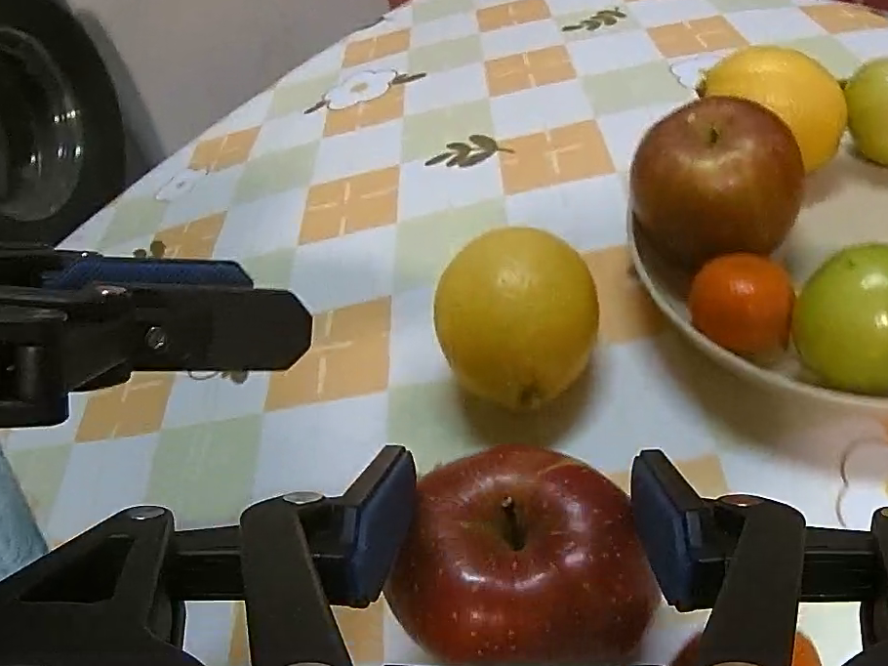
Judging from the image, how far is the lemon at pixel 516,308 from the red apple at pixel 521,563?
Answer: 11.2 cm
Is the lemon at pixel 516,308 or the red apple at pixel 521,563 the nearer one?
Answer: The red apple
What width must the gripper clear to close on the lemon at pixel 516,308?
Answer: 5.4 cm
